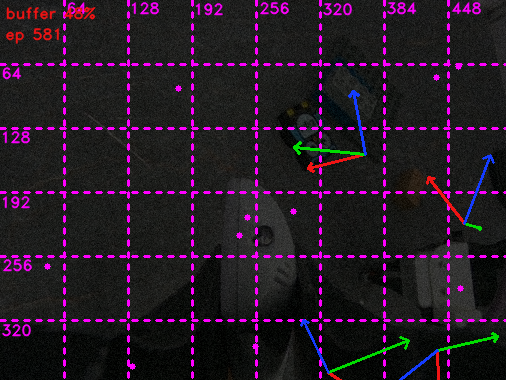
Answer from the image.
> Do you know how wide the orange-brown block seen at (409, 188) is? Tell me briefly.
The orange-brown block seen at (409, 188) is roughly 0.036 metres across.
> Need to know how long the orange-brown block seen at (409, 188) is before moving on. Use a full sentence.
At full length, the orange-brown block seen at (409, 188) measures close to 0.056 metres.
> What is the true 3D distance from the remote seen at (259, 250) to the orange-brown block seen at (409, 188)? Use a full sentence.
A string stretched from the remote seen at (259, 250) to the orange-brown block seen at (409, 188) would measure 0.435 metres.
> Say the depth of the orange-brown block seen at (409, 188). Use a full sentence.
The camera is separated from the orange-brown block seen at (409, 188) by 0.497 metres.
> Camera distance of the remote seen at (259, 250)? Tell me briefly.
The depth of the remote seen at (259, 250) is 0.104 metres.
